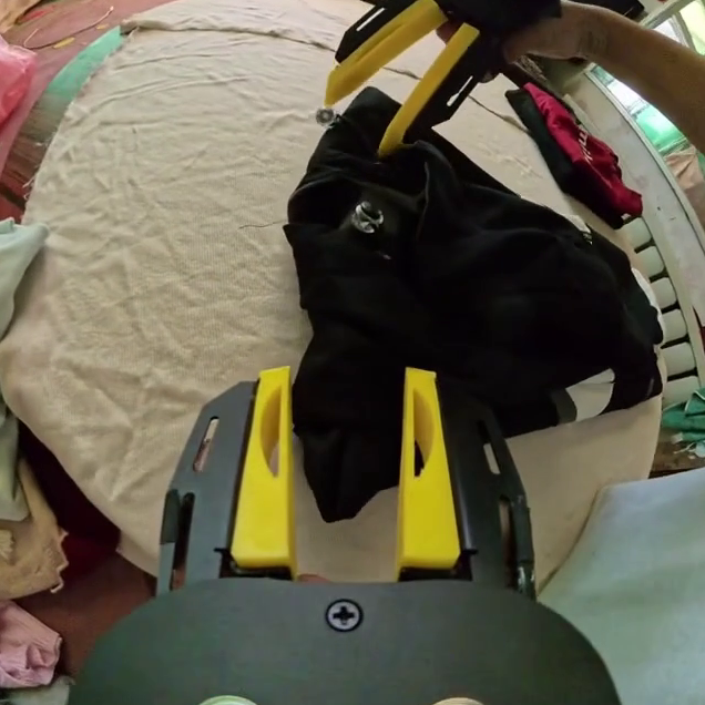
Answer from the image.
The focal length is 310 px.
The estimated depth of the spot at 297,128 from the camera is 10.7 inches.
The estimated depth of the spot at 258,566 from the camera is 2.2 inches.
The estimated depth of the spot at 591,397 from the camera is 11.4 inches.
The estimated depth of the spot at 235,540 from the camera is 2.4 inches.
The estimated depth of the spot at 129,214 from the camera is 7.3 inches.
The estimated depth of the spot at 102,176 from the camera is 7.2 inches.
